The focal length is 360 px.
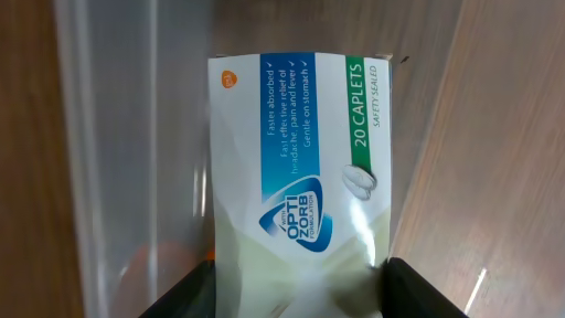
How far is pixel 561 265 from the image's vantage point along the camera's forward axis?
0.214 m

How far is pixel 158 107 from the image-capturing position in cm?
18.0

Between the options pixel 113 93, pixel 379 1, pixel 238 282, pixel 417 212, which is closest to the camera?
pixel 238 282

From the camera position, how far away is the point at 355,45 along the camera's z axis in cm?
16.4

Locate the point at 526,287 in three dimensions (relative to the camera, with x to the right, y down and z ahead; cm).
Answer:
(15.8, 8.3, 22.2)

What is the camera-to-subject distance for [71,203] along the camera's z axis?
0.203m

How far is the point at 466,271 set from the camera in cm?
21.7

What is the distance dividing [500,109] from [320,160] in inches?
5.34

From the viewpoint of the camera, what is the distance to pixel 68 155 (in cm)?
19.1

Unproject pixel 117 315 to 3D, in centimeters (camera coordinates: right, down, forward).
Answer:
(-10.4, 9.9, 23.6)

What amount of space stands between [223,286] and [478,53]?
0.509 ft

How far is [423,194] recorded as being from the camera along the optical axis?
0.196 m

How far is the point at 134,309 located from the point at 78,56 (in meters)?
0.156

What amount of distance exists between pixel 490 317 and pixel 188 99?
0.777 feet

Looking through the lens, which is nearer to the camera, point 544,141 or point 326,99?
point 326,99

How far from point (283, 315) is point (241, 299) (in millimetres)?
11

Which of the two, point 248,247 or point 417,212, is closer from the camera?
point 248,247

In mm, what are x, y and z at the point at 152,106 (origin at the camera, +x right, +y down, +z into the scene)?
(-63, -26, 180)

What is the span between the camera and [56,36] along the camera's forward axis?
16.7cm

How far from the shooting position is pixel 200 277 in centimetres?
8.3

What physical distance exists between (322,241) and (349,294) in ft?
0.047

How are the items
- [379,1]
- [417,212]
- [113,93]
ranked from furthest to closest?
[417,212] → [113,93] → [379,1]
